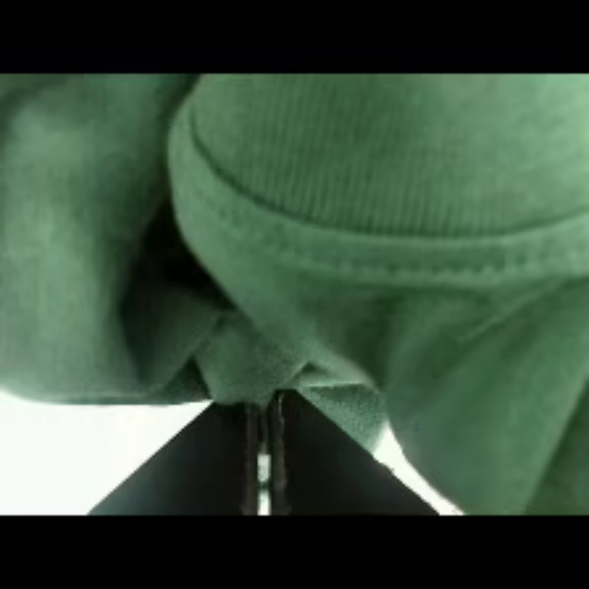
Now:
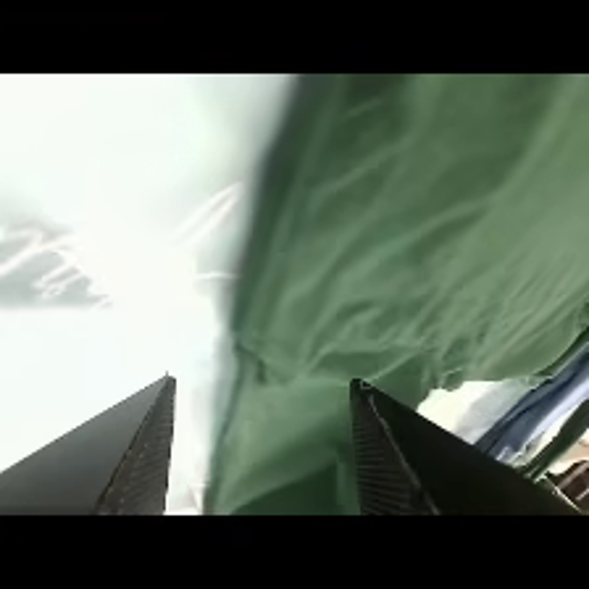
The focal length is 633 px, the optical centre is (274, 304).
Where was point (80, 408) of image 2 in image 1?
out of view
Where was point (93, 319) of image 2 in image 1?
out of view
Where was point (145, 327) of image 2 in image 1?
out of view
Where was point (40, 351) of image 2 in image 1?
out of view
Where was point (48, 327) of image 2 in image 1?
out of view
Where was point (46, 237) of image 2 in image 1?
out of view
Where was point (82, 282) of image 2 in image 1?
out of view
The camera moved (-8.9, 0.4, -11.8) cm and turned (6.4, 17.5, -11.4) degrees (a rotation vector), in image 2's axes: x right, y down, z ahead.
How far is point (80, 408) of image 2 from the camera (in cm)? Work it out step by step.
In image 1: out of view, so can't triangulate
Depth by eye ≈ 19.5 cm
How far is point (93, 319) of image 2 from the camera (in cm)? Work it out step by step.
In image 1: out of view, so can't triangulate
Depth by eye ≈ 17.0 cm
